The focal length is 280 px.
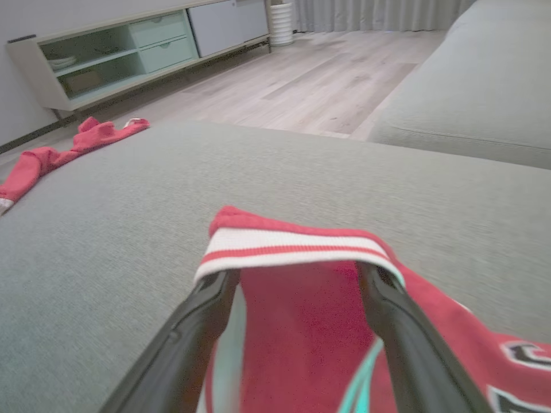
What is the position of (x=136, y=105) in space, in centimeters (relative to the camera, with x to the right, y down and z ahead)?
(-98.8, -71.9, 213.7)

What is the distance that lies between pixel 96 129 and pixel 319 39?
3268 millimetres

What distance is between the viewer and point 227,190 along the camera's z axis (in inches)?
12.55

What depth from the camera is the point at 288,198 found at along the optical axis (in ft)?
0.937

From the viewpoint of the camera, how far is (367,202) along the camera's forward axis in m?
0.261

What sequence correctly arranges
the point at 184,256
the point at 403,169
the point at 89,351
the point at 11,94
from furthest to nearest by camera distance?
the point at 11,94
the point at 403,169
the point at 184,256
the point at 89,351

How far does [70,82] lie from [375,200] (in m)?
2.267

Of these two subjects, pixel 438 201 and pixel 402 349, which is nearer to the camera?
pixel 402 349

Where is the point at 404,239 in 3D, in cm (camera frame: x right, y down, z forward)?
(10.2, 2.6, 21.6)

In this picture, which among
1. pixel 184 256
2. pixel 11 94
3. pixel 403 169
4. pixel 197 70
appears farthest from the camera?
pixel 197 70

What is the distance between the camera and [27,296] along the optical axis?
25.9 cm

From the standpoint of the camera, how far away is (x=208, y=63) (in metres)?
2.863

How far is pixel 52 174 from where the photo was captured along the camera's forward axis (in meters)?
0.472

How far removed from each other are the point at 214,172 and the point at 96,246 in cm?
14.9

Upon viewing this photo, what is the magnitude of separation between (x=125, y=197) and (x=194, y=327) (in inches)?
12.65

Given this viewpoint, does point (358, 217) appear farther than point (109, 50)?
No

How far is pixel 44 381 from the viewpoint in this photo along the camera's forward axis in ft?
0.637

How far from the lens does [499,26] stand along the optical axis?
0.957m

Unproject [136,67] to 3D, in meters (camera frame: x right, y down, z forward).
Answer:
(-0.932, -0.933, 2.024)

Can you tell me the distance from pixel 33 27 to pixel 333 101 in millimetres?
1826

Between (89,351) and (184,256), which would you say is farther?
(184,256)

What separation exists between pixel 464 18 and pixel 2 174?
2.450m

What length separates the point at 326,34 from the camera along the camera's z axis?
3456 millimetres
